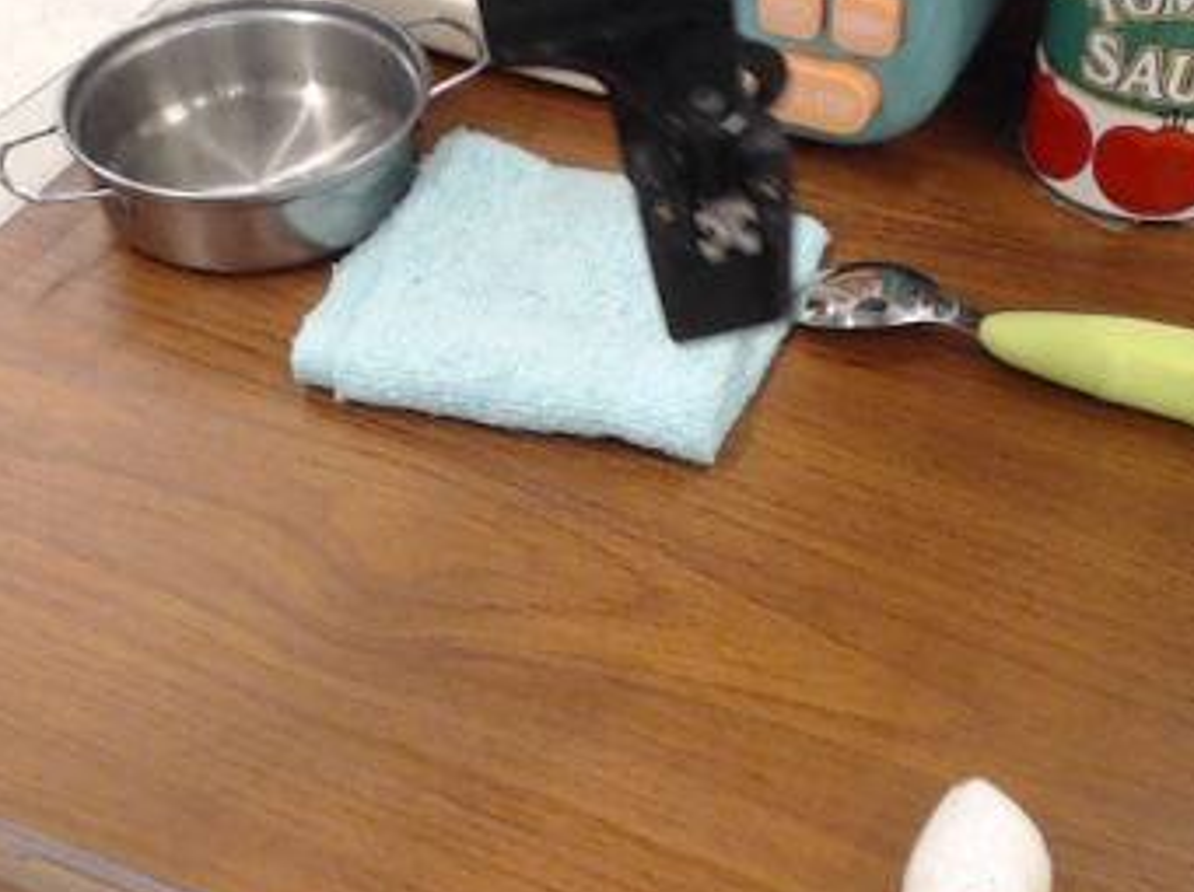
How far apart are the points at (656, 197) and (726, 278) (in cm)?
3.3
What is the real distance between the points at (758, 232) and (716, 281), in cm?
2.1
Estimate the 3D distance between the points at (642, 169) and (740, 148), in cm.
1.8
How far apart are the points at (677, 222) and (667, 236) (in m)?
0.004
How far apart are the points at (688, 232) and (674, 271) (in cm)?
1.0
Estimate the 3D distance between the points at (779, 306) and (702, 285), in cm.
1.6
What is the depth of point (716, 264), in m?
0.416
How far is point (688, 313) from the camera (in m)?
0.424
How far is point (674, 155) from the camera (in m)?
0.389
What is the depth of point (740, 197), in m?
0.385
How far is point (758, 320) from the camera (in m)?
0.428
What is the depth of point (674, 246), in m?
0.400
